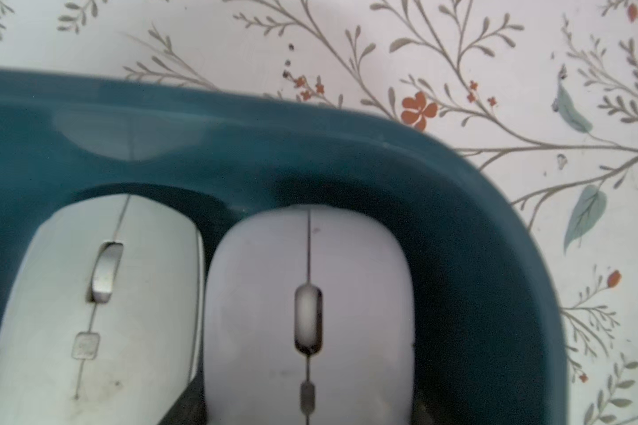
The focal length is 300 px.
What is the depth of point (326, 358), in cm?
7.5
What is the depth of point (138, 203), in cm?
10.1
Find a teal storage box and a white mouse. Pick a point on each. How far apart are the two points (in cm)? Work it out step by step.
Teal storage box: pixel (5, 144), depth ≈ 7.1 cm
White mouse: pixel (310, 331), depth ≈ 7.6 cm
Gap in the image plane ≈ 8.5 cm
Depth gap = 7.6 − 7.1 = 0.5 cm
Total distance = √(gap in the image plane² + depth gap²) = √(8.5² + 0.5²) = 8.5 cm
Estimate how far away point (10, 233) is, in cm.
10.1
